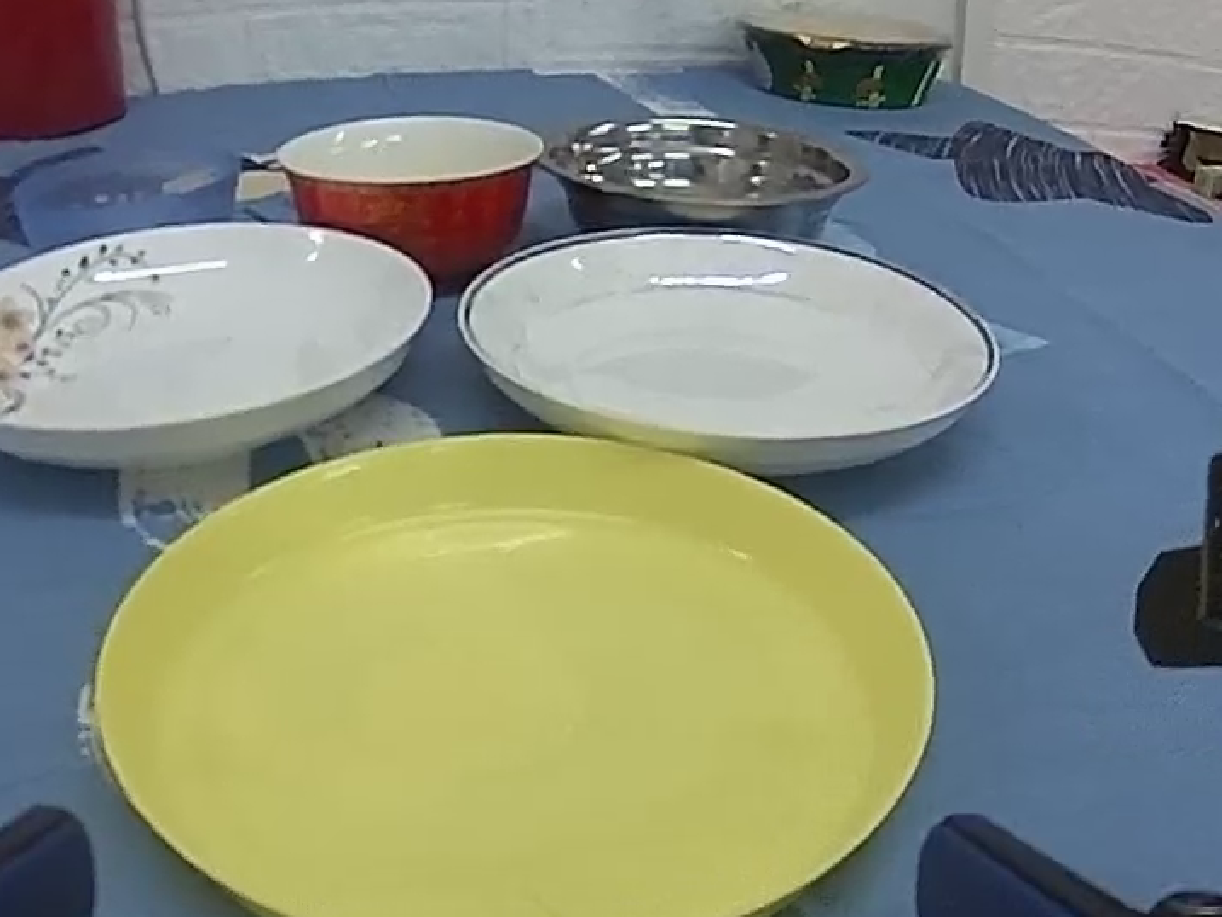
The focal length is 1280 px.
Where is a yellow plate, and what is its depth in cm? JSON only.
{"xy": [515, 696], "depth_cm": 28.6}
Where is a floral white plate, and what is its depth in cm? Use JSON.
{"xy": [174, 346], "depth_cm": 45.2}
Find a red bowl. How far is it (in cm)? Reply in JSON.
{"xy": [413, 193], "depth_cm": 46.3}
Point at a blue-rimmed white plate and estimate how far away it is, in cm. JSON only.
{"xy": [728, 355], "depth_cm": 43.9}
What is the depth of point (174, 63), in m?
0.896
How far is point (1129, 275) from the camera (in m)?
0.549
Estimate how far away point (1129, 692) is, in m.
0.287
